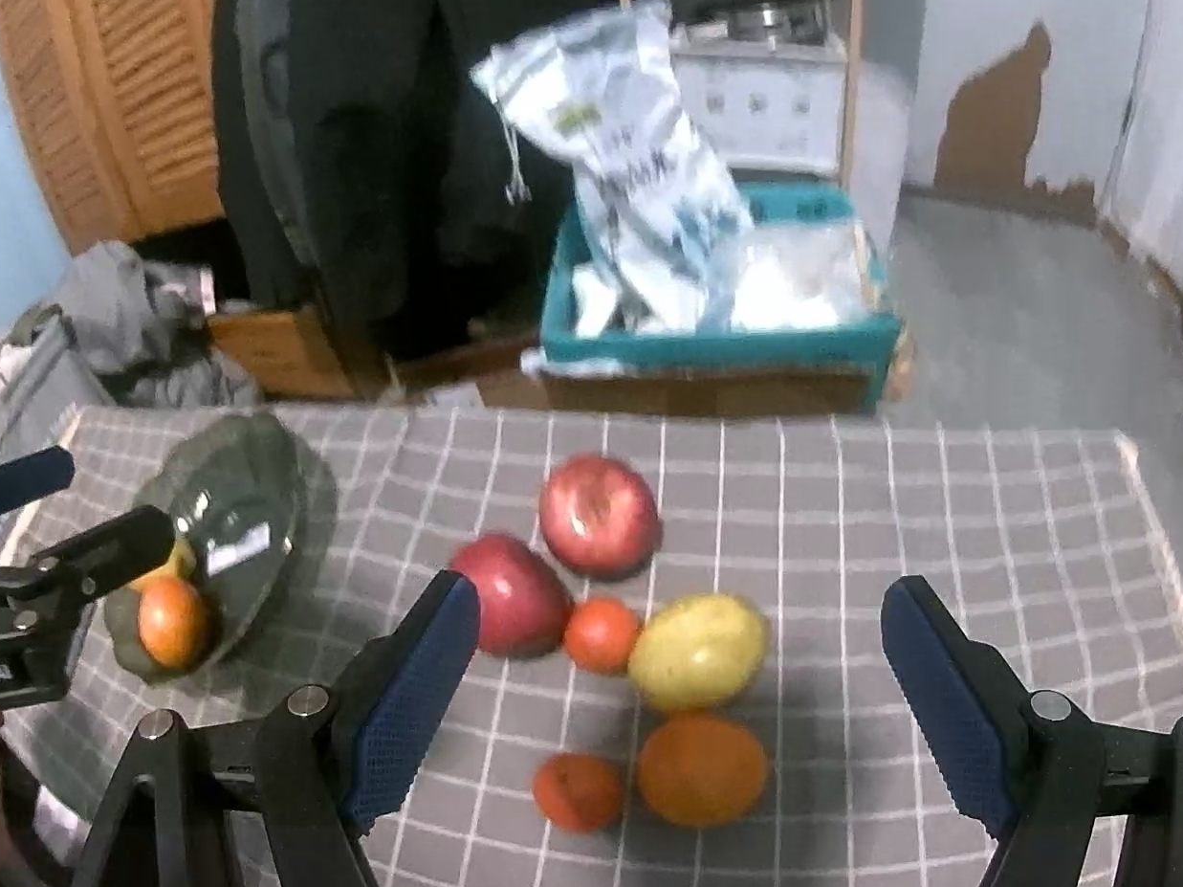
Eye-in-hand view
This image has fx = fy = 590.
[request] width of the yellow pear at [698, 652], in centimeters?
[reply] Around 7.4 cm, I'd say.
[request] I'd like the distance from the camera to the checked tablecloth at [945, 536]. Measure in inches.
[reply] 14.6 in or so.
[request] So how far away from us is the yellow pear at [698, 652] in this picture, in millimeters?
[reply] The camera is 278 mm from the yellow pear at [698, 652].
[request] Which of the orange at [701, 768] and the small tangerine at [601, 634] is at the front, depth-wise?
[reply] The orange, by the look of it.
